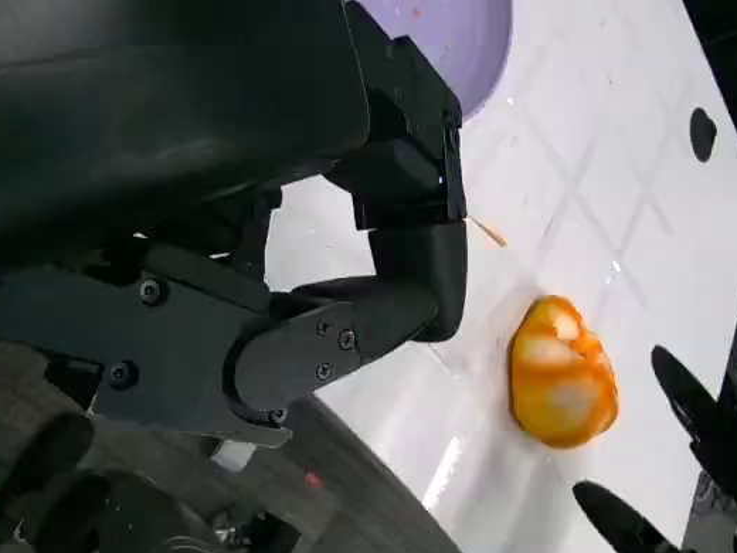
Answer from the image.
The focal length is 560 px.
what depth is the spot at <576, 348> at
I need it in cm. Number only.
36.7
Estimate the camera's range to the spot at <584, 367>. I need it in cm. Number only.
35.8
Not the pixel distance, the real one: how far is the spot at <612, 505> from the spot at <584, 436>? I need it in cm. Number only.
5.6
